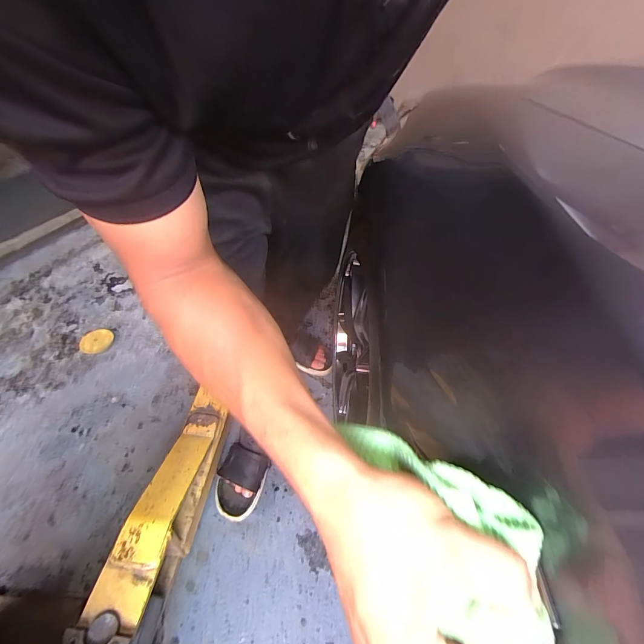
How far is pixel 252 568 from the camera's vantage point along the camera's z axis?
2.443 ft

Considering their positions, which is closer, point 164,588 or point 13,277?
point 164,588

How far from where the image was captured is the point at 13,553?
725mm

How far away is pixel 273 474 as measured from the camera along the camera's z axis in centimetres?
88.3

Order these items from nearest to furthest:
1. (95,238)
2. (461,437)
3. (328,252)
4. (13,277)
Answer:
1. (461,437)
2. (328,252)
3. (13,277)
4. (95,238)

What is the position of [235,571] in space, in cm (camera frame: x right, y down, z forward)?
(-19.0, 54.5, 73.9)

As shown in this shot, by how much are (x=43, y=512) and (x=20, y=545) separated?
0.065m

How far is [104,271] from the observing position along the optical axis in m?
1.285

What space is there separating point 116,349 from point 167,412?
29.4 cm

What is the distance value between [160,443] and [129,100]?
3.051 ft

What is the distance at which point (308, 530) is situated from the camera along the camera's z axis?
0.797 metres

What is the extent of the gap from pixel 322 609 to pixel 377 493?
2.409ft

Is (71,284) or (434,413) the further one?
(71,284)

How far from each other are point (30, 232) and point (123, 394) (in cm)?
86.6

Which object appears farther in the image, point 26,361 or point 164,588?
point 26,361

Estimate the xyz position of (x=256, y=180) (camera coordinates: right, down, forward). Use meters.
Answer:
(-0.099, -0.215, 0.512)

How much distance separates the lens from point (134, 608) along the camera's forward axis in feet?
1.764

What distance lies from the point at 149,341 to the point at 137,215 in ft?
3.289

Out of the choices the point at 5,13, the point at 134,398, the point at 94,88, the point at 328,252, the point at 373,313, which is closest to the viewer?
the point at 5,13

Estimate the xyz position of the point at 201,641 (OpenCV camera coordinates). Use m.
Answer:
(-0.235, 0.626, 0.662)

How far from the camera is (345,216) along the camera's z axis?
2.262 feet

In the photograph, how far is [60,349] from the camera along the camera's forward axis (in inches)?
41.21

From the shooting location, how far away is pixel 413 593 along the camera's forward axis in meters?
0.159
